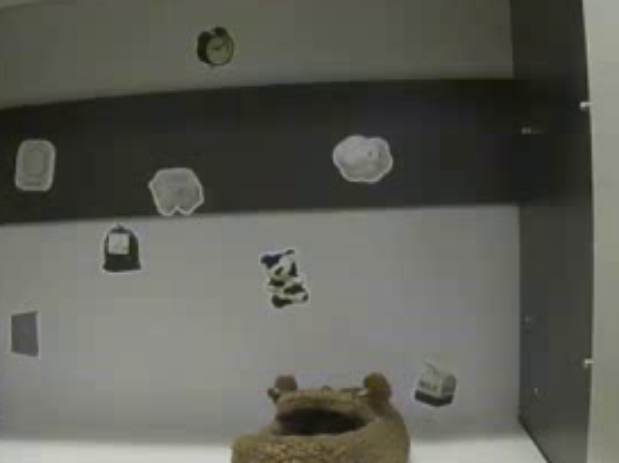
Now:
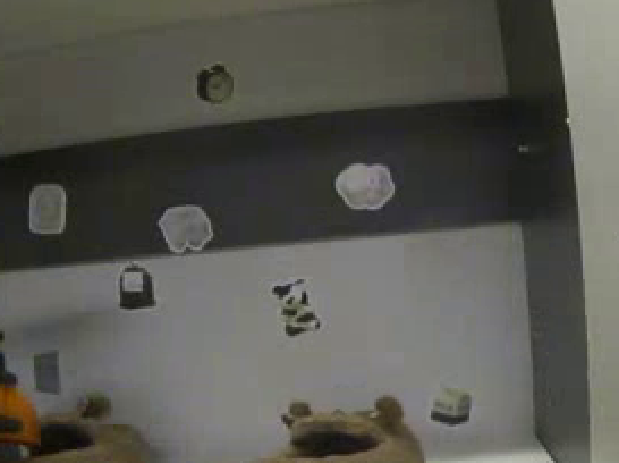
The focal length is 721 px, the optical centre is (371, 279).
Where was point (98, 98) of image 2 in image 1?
[95, 57]
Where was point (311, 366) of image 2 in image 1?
[296, 339]
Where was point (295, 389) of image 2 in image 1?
[281, 362]
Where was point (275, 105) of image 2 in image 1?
[275, 71]
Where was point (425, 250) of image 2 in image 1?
[418, 227]
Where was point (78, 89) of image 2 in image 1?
[74, 46]
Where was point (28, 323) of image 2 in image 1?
[6, 282]
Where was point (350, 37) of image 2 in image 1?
[357, 8]
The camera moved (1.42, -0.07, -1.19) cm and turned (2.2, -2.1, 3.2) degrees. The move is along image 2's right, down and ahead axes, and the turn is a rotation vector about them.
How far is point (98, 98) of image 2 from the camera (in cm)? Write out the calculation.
In image 1: (95, 57)
Lens distortion: too large to triangulate
Depth by eye ≈ 62.3 cm
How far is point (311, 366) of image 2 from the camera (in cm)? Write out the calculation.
In image 1: (296, 339)
Lens distortion: too large to triangulate
Depth by eye ≈ 64.5 cm
